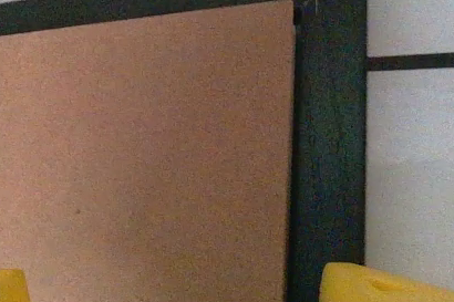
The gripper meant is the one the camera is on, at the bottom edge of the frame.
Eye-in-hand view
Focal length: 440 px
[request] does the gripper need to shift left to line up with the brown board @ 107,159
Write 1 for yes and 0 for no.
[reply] 1
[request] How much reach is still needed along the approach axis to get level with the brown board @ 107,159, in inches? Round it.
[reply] 2
